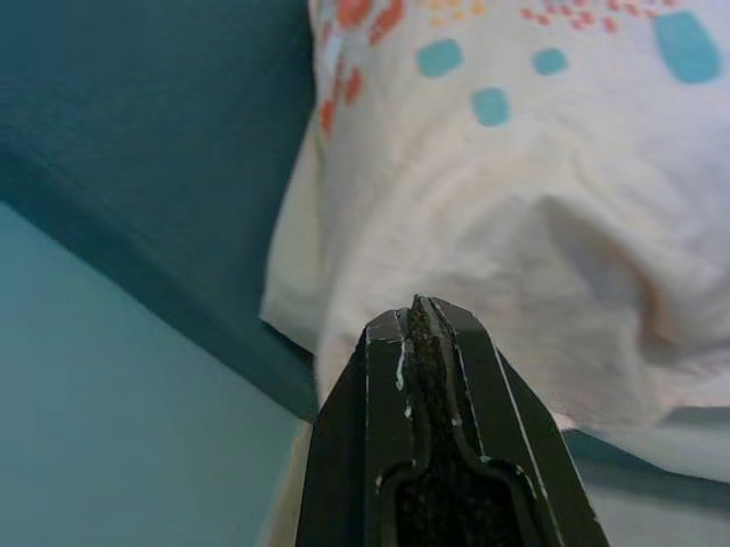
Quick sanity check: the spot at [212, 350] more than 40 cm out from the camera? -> yes
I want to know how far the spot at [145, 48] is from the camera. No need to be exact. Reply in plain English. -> Looking through the camera, the spot at [145, 48] is about 36 cm away.
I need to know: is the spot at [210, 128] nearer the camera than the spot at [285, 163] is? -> yes
